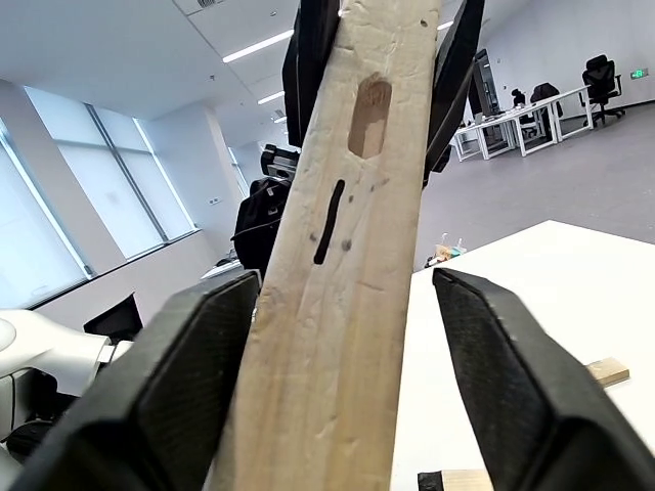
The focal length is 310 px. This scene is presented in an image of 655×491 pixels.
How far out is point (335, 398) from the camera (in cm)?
7.0

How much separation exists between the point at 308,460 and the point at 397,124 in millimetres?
93

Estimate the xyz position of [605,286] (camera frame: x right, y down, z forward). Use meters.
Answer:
(0.414, 0.040, 0.484)

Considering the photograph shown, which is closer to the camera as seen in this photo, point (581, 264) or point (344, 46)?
point (344, 46)

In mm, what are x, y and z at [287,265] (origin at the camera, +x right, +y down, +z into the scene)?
(-13, 1, 80)

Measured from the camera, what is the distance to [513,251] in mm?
710

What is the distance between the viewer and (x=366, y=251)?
0.080 metres

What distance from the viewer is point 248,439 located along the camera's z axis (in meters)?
0.068

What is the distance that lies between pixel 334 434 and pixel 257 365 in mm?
23

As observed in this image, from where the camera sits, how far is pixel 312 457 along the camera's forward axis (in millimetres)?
67

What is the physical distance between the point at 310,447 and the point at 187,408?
2.7cm

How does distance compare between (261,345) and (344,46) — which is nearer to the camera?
(261,345)

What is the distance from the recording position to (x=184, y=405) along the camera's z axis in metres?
0.060

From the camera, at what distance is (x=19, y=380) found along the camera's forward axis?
0.250 metres

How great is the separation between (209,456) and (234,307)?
33 mm

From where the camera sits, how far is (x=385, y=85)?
0.330 feet

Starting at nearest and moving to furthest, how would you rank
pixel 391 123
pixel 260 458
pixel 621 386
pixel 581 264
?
pixel 260 458 < pixel 391 123 < pixel 621 386 < pixel 581 264

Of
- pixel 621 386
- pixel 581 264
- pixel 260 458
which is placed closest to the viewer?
pixel 260 458

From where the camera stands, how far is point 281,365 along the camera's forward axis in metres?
0.071

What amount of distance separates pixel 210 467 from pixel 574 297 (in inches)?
22.80

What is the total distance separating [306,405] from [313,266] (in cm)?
3.2

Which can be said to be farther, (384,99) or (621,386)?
(621,386)

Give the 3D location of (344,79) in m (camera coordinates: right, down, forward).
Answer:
(0.002, -0.058, 0.100)
